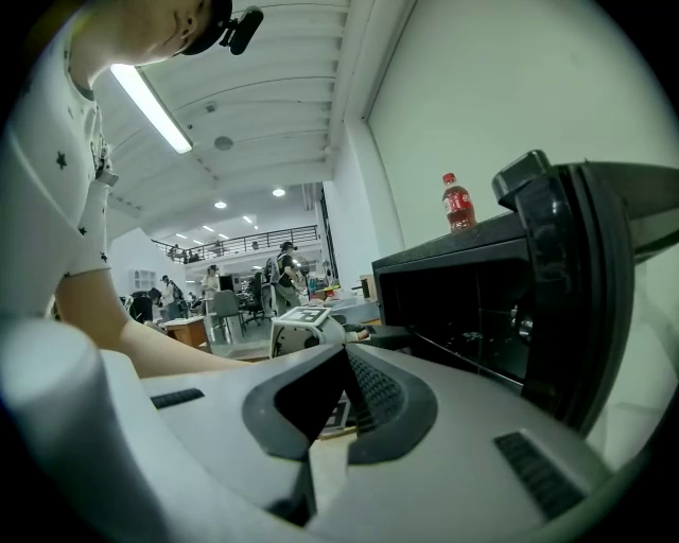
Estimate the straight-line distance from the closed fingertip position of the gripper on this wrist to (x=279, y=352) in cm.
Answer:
14.5

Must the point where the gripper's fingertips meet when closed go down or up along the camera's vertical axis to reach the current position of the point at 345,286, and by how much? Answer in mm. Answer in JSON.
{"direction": "down", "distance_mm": 341}

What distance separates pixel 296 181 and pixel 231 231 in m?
2.726

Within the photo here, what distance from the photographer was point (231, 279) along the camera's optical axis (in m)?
3.197

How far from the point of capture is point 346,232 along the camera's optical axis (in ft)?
7.124

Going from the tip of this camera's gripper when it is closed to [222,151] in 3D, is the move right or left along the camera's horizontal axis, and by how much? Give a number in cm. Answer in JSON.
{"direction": "left", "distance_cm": 163.2}

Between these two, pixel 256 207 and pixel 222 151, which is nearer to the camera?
pixel 222 151

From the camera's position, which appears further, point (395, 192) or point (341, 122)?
point (341, 122)

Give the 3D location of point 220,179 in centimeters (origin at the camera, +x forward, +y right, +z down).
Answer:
(207.9, -202.8, -142.5)

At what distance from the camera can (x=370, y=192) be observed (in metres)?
1.254

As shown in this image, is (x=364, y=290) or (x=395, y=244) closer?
(x=395, y=244)

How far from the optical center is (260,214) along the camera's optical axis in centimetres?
393.3

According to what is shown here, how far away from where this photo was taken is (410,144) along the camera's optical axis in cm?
88.2

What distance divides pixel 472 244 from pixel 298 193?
4.640 metres

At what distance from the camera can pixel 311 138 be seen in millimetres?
1848

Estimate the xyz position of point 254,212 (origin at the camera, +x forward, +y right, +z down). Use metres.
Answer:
(3.868, -2.382, -1.430)

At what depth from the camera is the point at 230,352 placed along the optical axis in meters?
1.941

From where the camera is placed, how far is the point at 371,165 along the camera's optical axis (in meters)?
1.285

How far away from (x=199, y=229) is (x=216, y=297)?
9.049ft

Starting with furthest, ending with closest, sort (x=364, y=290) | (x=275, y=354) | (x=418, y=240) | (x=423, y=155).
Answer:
(x=364, y=290) > (x=418, y=240) > (x=423, y=155) > (x=275, y=354)

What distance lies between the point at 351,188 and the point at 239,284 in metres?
3.346

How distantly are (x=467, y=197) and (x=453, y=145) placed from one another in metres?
0.598

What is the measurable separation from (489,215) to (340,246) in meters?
2.420

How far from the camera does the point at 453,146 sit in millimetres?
585

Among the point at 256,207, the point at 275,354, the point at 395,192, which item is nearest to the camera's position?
the point at 275,354

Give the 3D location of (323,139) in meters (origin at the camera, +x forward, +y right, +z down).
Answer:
(1.908, -0.280, -1.782)

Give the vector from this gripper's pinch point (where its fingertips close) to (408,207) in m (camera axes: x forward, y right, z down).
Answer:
(0.962, 0.481, -0.475)
